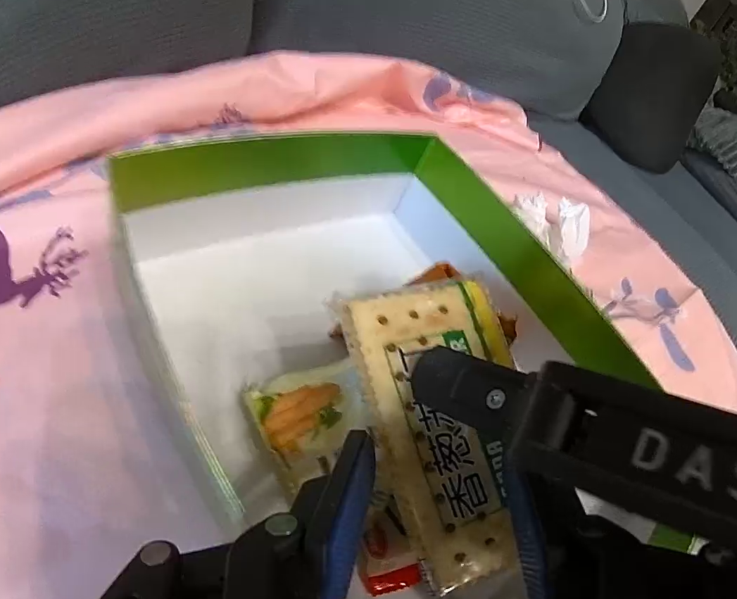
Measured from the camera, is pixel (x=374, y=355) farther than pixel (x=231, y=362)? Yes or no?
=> No.
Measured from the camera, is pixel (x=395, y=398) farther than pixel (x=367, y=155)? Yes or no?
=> No.
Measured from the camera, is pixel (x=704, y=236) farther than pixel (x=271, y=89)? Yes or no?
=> Yes.
